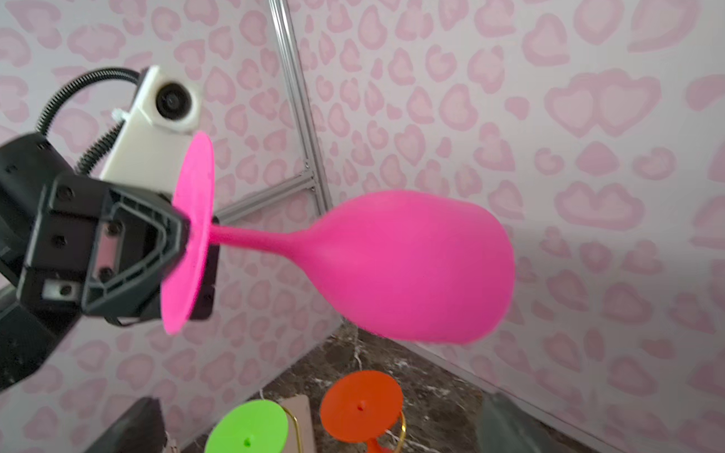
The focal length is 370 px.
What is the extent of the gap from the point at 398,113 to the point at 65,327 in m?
0.612

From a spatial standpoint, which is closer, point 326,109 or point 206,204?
point 206,204

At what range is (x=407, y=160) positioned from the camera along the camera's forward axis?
0.752 meters

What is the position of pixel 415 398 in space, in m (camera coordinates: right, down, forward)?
(0.100, 0.319, 0.785)

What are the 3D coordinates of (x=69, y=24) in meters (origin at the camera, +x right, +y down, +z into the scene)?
(-0.511, -0.329, 0.574)

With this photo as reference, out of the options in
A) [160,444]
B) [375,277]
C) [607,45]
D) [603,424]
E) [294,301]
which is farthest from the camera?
[294,301]

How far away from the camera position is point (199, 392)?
844 mm

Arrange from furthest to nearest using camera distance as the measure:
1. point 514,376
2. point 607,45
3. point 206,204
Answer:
1. point 514,376
2. point 607,45
3. point 206,204

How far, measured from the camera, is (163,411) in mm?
792

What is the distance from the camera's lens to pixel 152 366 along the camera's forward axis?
2.503 ft

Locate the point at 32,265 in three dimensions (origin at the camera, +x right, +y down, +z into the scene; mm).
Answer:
(-169, 19, 173)

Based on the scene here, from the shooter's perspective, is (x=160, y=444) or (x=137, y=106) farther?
(x=137, y=106)

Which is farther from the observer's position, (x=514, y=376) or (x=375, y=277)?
(x=514, y=376)

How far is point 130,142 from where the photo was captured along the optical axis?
0.205 meters

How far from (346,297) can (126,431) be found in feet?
0.384

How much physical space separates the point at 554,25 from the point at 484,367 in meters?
0.593

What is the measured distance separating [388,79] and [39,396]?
2.774ft

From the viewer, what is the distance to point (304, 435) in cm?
71.5

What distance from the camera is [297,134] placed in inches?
35.90

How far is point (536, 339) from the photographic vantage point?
2.281ft

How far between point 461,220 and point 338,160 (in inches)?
28.32

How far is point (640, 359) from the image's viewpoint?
23.12 inches

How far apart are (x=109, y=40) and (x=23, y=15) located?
0.414ft
